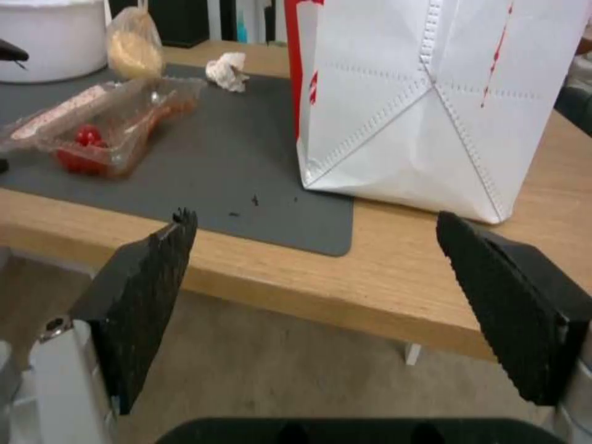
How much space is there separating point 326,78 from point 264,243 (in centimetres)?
12.6

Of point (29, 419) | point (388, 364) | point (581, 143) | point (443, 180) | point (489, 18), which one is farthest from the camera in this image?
point (388, 364)

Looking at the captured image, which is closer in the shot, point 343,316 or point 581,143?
point 343,316

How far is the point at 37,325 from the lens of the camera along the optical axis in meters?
1.131

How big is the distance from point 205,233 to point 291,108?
0.861 feet

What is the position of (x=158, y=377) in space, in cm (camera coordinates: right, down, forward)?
(-48.4, 40.9, 105.0)

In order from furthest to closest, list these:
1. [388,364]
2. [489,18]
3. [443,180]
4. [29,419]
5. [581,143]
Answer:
[388,364], [581,143], [443,180], [489,18], [29,419]

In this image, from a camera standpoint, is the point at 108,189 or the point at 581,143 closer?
the point at 108,189

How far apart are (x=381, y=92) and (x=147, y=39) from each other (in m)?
0.422

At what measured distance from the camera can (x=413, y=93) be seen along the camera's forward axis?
25.6 centimetres

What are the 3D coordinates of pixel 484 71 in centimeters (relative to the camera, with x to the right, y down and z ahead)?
(15.3, -9.2, 23.9)

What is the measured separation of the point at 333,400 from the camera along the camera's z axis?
1.024 m

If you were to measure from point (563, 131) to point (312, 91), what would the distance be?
0.457 metres

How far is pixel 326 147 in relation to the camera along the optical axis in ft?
0.971

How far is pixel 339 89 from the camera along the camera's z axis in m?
0.272

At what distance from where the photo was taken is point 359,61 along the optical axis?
25.9 cm

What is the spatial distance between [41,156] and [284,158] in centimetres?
27.7

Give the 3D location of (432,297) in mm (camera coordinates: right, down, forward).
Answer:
(109, 45, 237)

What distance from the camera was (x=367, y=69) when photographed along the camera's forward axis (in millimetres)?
259

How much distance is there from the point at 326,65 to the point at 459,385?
1.123 m

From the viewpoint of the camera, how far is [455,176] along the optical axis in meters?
0.276

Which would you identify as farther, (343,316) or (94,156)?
(94,156)

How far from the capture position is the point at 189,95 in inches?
17.22
